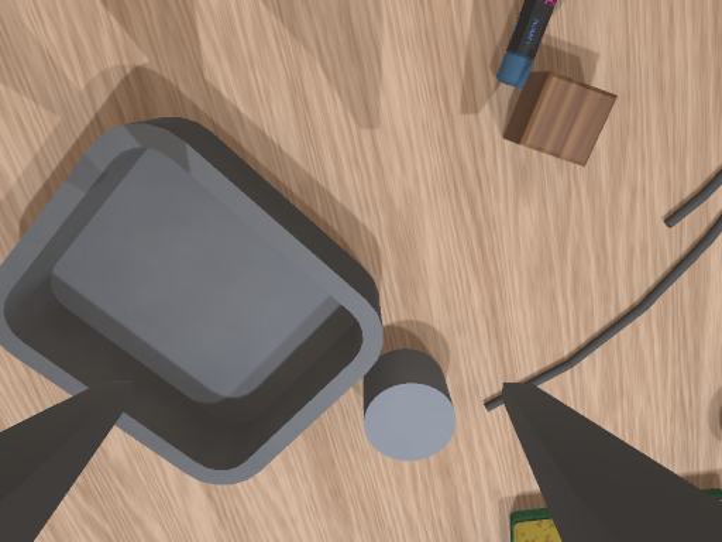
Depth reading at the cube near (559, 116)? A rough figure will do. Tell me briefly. Around 17 centimeters.
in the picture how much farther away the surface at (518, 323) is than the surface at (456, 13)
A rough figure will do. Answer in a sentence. The gap is 4 centimeters.
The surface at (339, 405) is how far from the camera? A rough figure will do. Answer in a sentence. It's 24 centimeters away.
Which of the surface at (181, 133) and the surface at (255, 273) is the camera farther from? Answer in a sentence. My answer is the surface at (255, 273).
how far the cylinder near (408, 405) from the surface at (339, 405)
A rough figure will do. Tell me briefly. Close to 4 centimeters.
